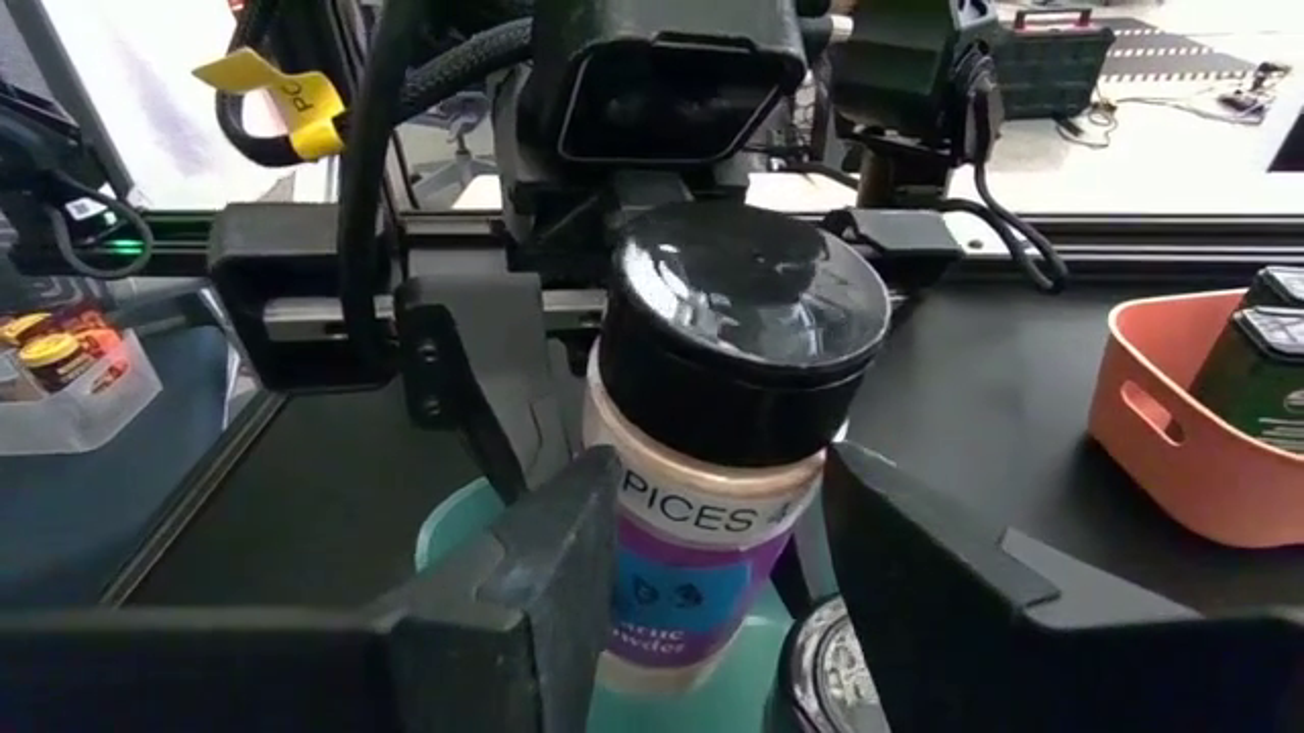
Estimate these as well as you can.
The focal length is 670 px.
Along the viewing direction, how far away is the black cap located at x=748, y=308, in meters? Somewhere near 0.096 m.
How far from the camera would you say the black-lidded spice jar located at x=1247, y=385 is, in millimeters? I'd estimate 241 mm.
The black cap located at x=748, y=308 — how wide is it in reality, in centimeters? Something like 3.9 cm.
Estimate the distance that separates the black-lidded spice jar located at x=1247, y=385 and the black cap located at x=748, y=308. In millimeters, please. I'd say 251 mm.
